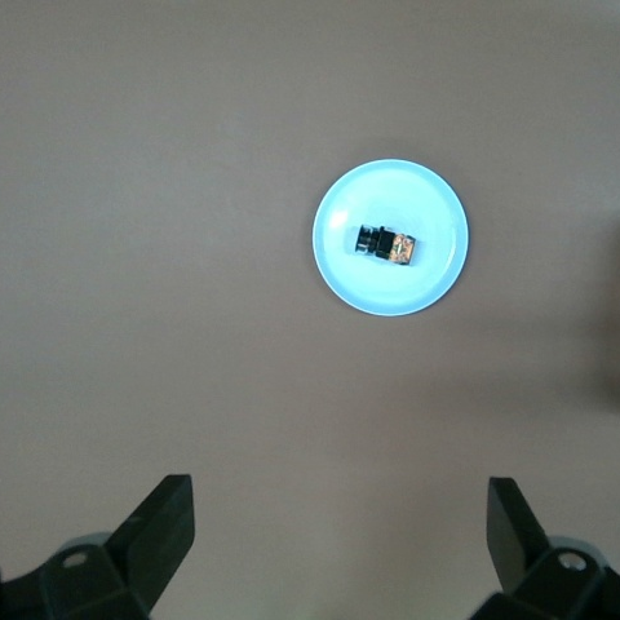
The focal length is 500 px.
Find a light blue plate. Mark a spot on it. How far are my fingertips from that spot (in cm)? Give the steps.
Where the fingertips would meet: pixel (340, 504), depth ≈ 16.4 cm
Light blue plate: pixel (398, 194), depth ≈ 60.5 cm
Forward = object depth - fingertip depth = 60.5 - 16.4 = 44.1 cm
Right of the fingertips ≈ 4.2 cm
Down from the fingertips ≈ -20.9 cm
Distance = √(forward² + right² + down²) = √(44.1² + 4.2² + (-20.9)²) = 49.0 cm
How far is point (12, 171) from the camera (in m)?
0.617
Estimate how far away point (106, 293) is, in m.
0.635
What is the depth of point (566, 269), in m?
0.618
